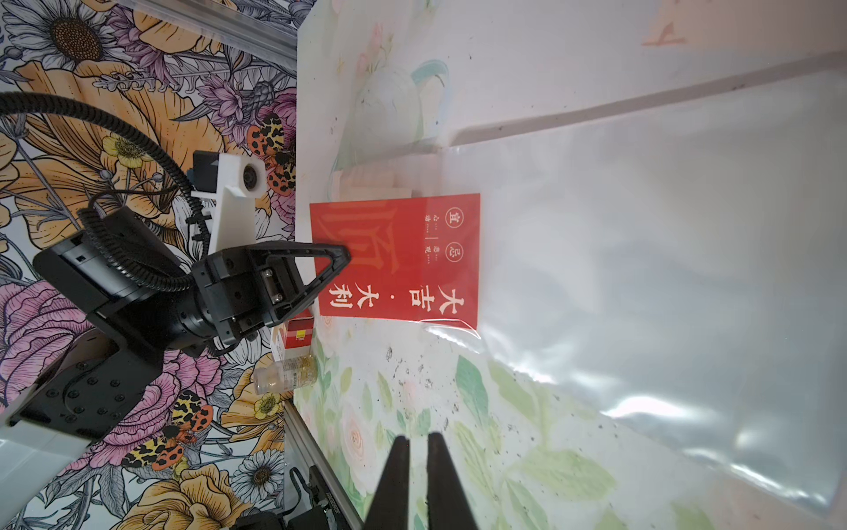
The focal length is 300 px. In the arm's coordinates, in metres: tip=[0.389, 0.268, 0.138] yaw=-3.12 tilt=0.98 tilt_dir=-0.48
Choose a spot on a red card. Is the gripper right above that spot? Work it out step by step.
Red card: pixel (410, 277)
Going straight down, the gripper lands at: (429, 440)
Offset right in the image ~ -0.123 m
Offset up in the image ~ 0.042 m
Image right, in the arm's axes = (cos(yaw), sin(yaw)) = (cos(-3.12), sin(-3.12)) = (-1.000, -0.022)
Image up, in the arm's axes = (-sin(yaw), cos(yaw)) = (0.022, -1.000)
Move = offset right * image right + offset up * image up = -0.123 * (-1.000, -0.022) + 0.042 * (0.022, -1.000) = (0.124, -0.039) m
New position = tip + move = (0.389, 0.268) + (0.124, -0.039) = (0.513, 0.229) m
Length of the move = sqrt(0.124**2 + (-0.039)**2) = 0.130 m
Lined up (within 0.02 m)? 0.130 >= 0.02, so no
